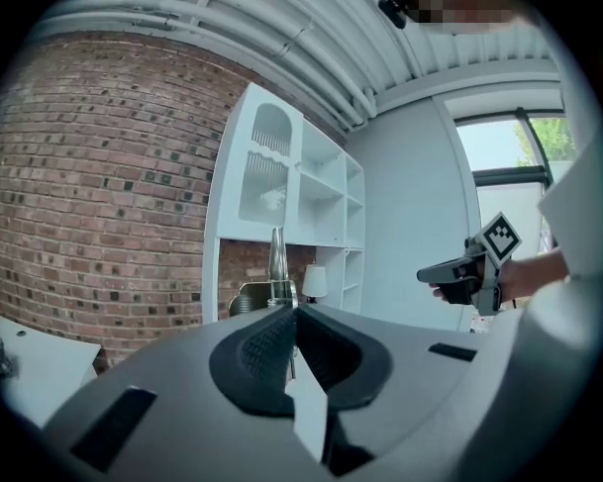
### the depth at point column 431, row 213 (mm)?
About 954 mm.

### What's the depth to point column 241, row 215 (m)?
About 0.437 m.

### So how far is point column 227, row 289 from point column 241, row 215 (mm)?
About 462 mm.

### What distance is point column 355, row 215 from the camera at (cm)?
About 110.2 cm.

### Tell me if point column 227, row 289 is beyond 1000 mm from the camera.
No.

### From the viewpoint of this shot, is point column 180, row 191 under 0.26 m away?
No.

